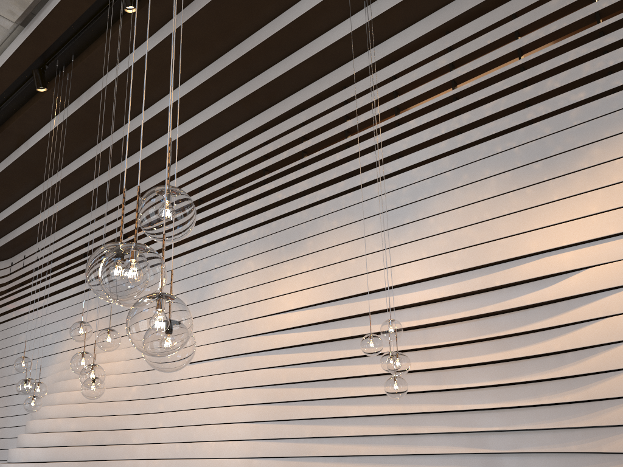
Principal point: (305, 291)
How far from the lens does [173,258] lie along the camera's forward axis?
278 inches

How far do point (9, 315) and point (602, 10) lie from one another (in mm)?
10121

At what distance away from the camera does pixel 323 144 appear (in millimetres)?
5832

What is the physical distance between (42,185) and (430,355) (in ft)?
23.1

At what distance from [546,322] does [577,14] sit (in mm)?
2428

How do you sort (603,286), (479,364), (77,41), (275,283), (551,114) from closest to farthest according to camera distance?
(603,286), (551,114), (479,364), (275,283), (77,41)

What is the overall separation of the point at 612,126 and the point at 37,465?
22.9 ft

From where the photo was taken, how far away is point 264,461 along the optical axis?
5483mm

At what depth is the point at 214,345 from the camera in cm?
611

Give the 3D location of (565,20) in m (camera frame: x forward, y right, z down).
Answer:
(4.25, 2.06, -2.15)

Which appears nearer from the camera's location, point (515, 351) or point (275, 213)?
point (515, 351)

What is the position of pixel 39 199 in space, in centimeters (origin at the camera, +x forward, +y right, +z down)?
(890, -441, -152)

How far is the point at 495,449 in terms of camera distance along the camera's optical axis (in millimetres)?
4552

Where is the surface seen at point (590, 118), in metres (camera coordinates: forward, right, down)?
(3.92, 2.09, -1.27)

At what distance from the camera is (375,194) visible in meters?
5.06

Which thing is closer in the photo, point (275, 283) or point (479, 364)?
point (479, 364)

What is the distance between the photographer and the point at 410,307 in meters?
4.73

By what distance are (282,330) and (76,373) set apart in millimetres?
2302

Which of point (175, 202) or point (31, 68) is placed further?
point (31, 68)

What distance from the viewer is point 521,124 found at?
4.28m

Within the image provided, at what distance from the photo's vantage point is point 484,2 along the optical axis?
4.69 metres

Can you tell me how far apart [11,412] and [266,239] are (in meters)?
6.20

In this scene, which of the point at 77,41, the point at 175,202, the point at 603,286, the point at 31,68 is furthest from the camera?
the point at 31,68
